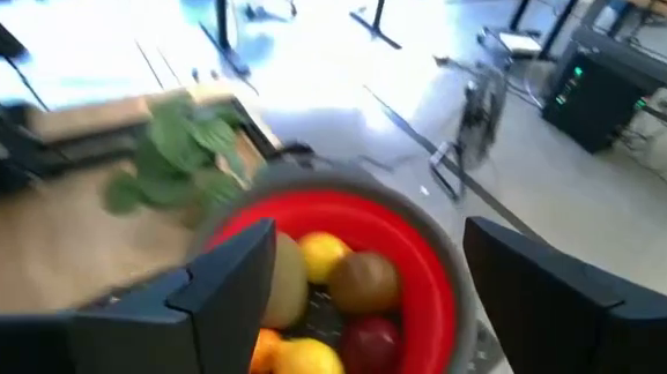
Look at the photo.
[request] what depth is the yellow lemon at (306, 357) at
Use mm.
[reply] 239
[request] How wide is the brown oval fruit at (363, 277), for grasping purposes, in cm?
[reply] 5
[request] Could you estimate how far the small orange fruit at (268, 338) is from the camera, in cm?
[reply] 25
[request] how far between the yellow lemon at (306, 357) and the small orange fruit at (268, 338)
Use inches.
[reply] 1
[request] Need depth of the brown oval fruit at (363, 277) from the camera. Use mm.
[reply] 277
